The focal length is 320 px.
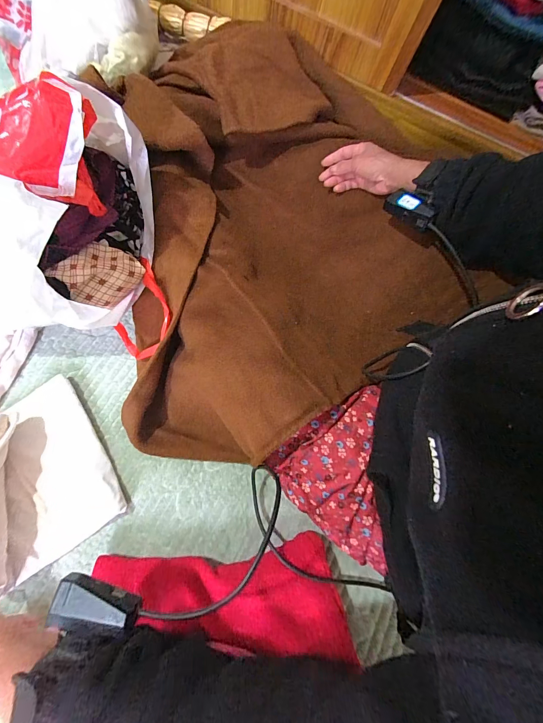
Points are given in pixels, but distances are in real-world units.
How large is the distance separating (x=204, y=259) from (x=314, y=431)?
0.884 ft

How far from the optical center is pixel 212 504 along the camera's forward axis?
1.455 ft

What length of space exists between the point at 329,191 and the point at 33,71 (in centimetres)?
52.9

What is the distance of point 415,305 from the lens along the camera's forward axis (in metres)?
0.49

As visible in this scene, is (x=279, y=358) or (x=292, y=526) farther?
(x=292, y=526)

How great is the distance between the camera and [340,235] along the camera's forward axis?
20.77 inches

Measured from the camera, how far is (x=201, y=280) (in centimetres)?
41.3

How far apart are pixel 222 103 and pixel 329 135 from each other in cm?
21.4

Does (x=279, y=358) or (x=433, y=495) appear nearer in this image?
(x=433, y=495)

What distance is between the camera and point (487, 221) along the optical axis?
37.8cm

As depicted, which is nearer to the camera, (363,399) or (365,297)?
(363,399)

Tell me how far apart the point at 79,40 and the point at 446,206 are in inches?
22.17

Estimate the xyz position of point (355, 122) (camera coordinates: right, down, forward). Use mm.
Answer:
(168, -493, 611)

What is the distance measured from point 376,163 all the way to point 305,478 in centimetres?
45.9

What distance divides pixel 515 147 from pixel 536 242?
425 mm

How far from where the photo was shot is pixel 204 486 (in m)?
0.45

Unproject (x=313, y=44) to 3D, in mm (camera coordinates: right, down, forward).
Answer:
(79, -612, 547)

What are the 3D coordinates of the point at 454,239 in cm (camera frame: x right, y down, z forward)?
(22.4, -15.7, 40.6)

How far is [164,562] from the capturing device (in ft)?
1.32

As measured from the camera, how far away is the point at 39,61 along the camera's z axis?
0.41 m

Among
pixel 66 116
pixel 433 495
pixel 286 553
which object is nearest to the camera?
pixel 433 495

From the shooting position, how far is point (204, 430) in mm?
438

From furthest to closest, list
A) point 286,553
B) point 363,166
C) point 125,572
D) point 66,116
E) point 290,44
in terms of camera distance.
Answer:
point 290,44 → point 363,166 → point 286,553 → point 125,572 → point 66,116
